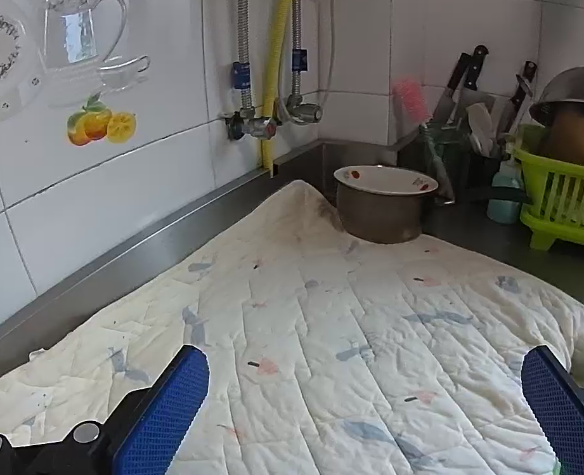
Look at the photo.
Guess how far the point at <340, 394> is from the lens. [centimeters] It's 38.2cm away.
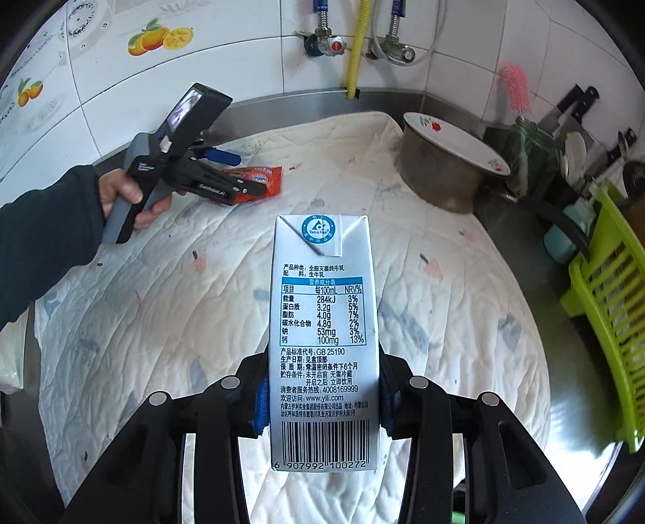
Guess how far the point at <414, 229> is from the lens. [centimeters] It's 29.9cm away.
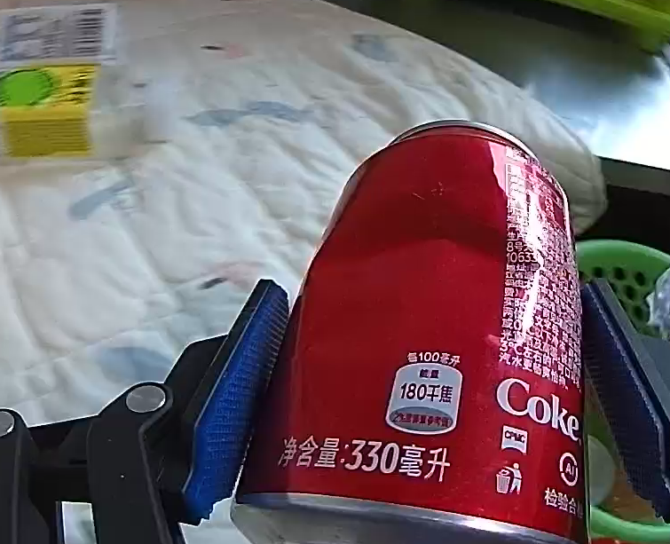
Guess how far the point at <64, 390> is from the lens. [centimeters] It's 24.2cm away.
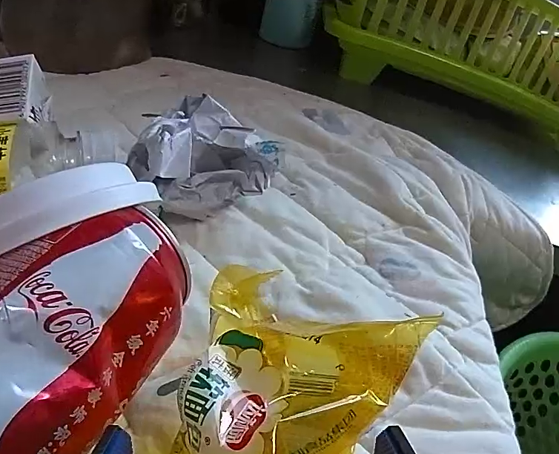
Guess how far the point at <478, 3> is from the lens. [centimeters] It's 40.9cm away.
